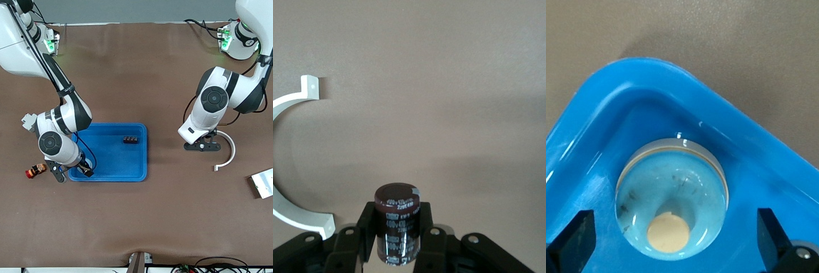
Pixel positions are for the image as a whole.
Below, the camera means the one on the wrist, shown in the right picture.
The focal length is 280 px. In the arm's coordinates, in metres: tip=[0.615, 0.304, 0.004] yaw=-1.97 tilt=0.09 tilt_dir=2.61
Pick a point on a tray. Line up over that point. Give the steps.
Tray: pixel (571, 148)
Going straight down, the gripper lands at: (675, 214)
Gap right in the picture ≈ -0.044 m
Gap up in the picture ≈ 0.051 m
Picture right, in the arm's axes = (cos(yaw), sin(yaw)) = (cos(-1.97), sin(-1.97)) = (-0.389, -0.921)
Picture up, in the arm's axes = (-sin(yaw), cos(yaw)) = (0.921, -0.389)
Move = gap right * picture right + gap up * picture up = -0.044 * (-0.389, -0.921) + 0.051 * (0.921, -0.389) = (0.064, 0.021) m
Target = tip + move = (0.615, 0.304) + (0.064, 0.021) = (0.679, 0.325) m
Distance to move = sqrt(0.064^2 + 0.021^2) = 0.067 m
Lined up already (within 0.02 m)? 0.067 >= 0.02, so no
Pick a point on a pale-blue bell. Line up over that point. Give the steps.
Pale-blue bell: pixel (672, 199)
Going straight down, the gripper lands at: (675, 214)
Gap right in the picture ≈ 0.001 m
Gap up in the picture ≈ 0.025 m
Picture right, in the arm's axes = (cos(yaw), sin(yaw)) = (cos(-1.97), sin(-1.97)) = (-0.389, -0.921)
Picture up, in the arm's axes = (-sin(yaw), cos(yaw)) = (0.921, -0.389)
Move = gap right * picture right + gap up * picture up = 0.001 * (-0.389, -0.921) + 0.025 * (0.921, -0.389) = (0.023, -0.011) m
Target = tip + move = (0.615, 0.304) + (0.023, -0.011) = (0.638, 0.293) m
Distance to move = sqrt(0.023^2 + (-0.011)^2) = 0.025 m
Lined up already (within 0.02 m)? 0.025 >= 0.02, so no
